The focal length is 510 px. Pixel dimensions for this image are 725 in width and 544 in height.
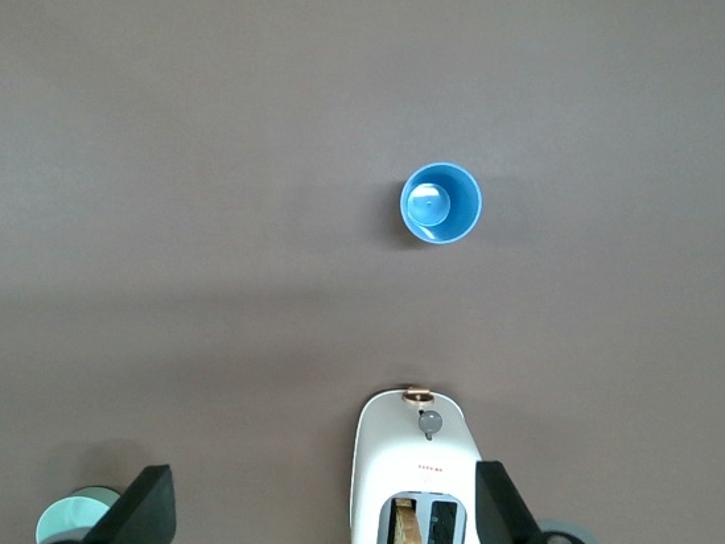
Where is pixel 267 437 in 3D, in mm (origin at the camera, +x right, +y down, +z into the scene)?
(-127, 221, 672)

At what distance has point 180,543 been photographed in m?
0.694

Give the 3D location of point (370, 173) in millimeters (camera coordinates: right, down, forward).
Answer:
(10, -120, 629)

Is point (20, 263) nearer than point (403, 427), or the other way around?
point (403, 427)

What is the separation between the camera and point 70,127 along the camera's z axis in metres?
0.624

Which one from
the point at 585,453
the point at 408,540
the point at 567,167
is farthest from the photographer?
the point at 585,453

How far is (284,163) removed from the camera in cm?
62.8

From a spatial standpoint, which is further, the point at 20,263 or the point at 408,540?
the point at 20,263

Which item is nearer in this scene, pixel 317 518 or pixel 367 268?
pixel 367 268

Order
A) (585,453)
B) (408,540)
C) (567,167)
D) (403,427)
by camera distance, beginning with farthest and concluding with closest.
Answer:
(585,453), (567,167), (403,427), (408,540)

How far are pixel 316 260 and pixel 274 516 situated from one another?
35.8 centimetres

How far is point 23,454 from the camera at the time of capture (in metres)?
0.681

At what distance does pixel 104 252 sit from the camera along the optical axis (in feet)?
2.112

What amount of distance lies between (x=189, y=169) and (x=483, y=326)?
0.417 m

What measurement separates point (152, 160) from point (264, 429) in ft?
1.221

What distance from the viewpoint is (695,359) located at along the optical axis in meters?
0.651

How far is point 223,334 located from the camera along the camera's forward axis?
65.5 cm

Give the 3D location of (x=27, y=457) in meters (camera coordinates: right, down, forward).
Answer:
(-0.459, 0.254, 0.682)

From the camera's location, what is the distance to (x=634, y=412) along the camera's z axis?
0.662 metres

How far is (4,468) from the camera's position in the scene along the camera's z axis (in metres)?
0.685

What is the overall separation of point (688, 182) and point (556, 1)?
269 millimetres

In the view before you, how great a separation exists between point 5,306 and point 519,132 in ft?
2.255

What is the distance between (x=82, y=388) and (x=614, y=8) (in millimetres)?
813
